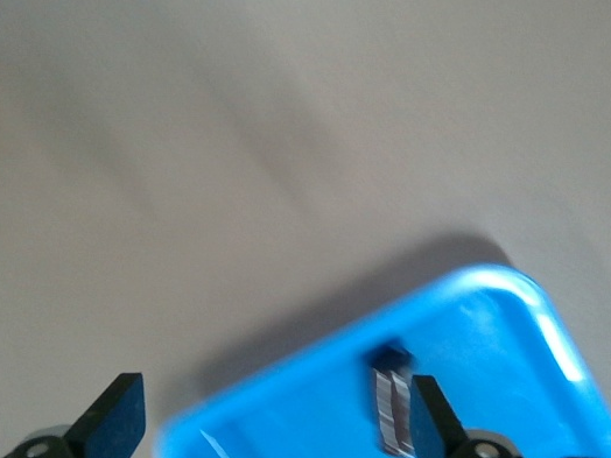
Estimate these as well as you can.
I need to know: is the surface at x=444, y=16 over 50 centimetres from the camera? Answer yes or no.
no
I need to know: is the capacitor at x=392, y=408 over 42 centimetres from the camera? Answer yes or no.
no
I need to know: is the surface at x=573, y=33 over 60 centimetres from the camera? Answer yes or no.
no
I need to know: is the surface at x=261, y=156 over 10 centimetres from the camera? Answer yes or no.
yes
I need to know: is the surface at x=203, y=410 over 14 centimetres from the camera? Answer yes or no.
yes
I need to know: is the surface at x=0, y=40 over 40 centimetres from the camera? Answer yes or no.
no
